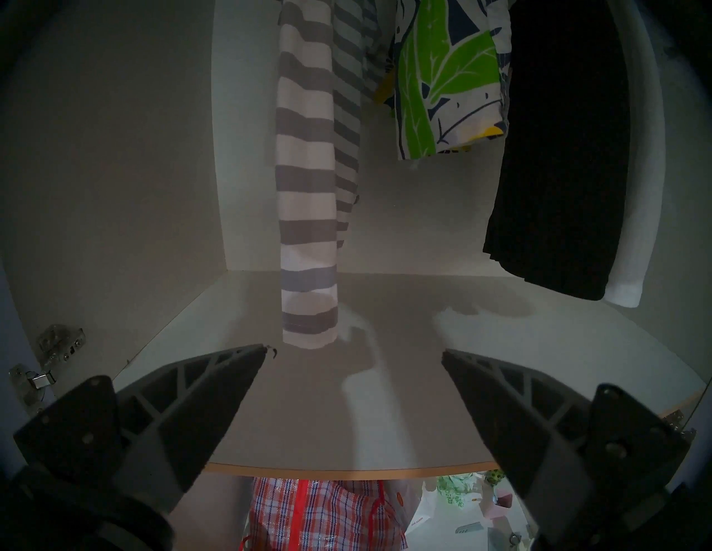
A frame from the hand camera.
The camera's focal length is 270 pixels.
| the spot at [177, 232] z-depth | 0.47 metres |
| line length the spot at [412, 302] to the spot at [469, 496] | 0.79 metres |
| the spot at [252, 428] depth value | 0.27 metres |
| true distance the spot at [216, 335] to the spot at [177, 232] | 0.21 metres |
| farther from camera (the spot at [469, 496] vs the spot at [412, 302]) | the spot at [469, 496] |
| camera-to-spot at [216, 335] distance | 0.43 metres |
